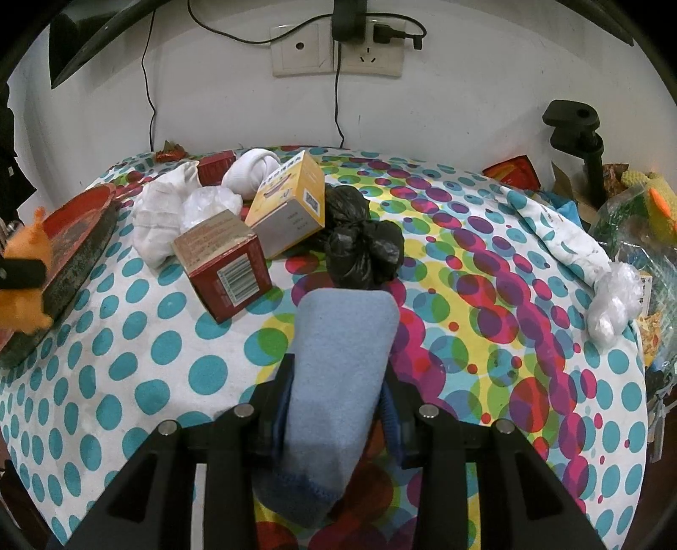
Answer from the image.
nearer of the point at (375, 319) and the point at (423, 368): the point at (375, 319)
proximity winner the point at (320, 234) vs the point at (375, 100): the point at (320, 234)
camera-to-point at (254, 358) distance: 5.4 inches
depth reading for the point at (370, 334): 3.9 inches
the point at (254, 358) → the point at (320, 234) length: 3.8 inches
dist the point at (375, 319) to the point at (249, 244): 3.1 inches
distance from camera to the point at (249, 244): 5.3 inches
